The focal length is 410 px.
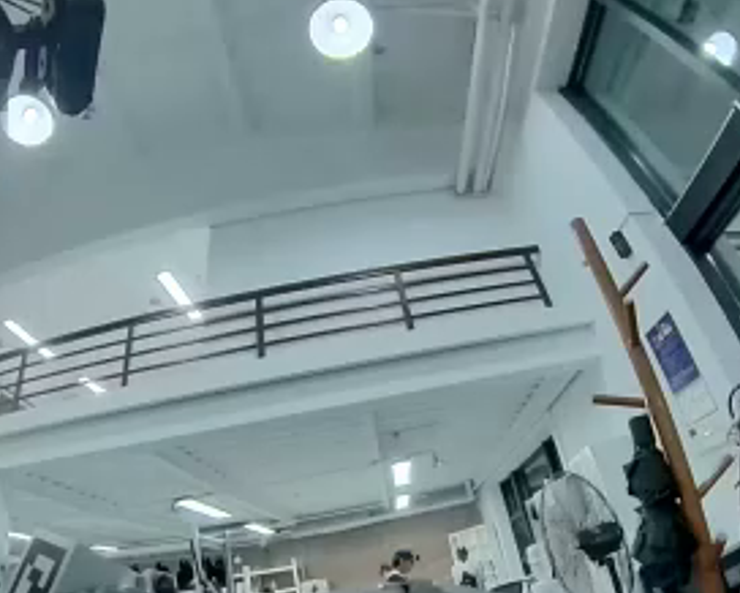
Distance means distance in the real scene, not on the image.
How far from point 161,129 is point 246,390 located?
119.21 inches

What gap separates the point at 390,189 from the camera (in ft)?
14.307

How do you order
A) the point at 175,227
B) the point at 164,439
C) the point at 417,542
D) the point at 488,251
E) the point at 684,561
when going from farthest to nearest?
the point at 417,542, the point at 175,227, the point at 488,251, the point at 164,439, the point at 684,561

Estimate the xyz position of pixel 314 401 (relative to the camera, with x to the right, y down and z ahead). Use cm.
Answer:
(-40.5, 73.2, 284.5)

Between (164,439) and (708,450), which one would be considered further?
(164,439)

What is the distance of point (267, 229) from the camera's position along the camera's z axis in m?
4.253

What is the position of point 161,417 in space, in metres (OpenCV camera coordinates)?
(-1.589, 0.855, 2.866)

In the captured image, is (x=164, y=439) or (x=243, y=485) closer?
(x=164, y=439)

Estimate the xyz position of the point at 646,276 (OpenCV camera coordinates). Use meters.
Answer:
(1.694, -0.189, 2.256)

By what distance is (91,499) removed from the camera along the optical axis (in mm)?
4082

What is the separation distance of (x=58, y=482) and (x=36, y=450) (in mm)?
1328

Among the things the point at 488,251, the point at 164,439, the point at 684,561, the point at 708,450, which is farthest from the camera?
the point at 488,251

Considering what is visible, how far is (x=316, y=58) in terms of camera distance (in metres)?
3.921

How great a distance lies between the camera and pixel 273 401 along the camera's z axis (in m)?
2.869

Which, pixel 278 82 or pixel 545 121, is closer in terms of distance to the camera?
pixel 545 121

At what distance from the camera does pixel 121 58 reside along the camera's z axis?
351.5cm

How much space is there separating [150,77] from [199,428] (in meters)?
3.360

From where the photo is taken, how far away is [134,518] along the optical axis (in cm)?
456.1

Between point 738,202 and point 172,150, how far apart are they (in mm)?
4952

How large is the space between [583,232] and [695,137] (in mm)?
2255

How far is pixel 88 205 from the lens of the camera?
443.1 centimetres

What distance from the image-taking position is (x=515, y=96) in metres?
3.504

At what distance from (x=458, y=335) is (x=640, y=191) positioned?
1.653 m
